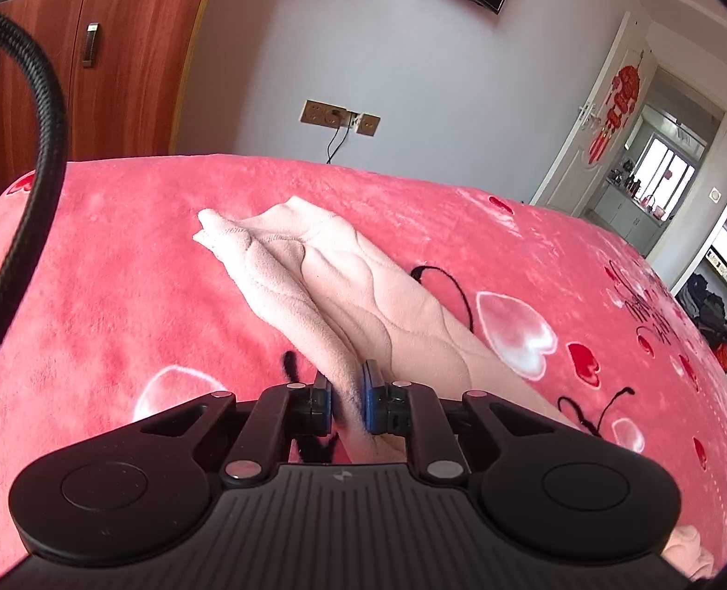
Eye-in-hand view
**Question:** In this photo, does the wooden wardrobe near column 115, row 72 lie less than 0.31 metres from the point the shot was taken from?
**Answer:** no

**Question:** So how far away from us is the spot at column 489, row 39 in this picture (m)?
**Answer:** Roughly 1.110 metres.

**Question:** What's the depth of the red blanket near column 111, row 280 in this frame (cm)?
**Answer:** About 15.3 centimetres.

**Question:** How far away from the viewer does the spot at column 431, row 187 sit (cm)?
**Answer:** The spot at column 431, row 187 sits about 41.6 centimetres away.

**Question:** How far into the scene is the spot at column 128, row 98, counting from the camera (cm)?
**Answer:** I'd estimate 57.9 centimetres.

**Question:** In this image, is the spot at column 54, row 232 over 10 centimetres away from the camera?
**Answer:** yes

